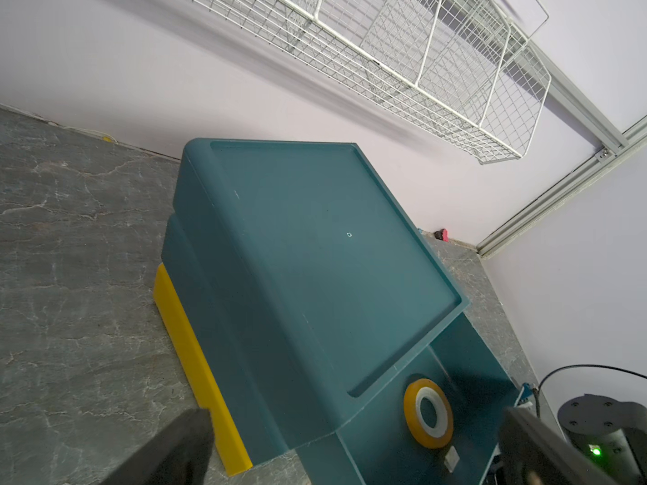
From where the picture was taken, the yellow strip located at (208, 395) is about 11.5in away.
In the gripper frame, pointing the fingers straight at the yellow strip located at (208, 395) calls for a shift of 5.3in to the left and 6.3in down.
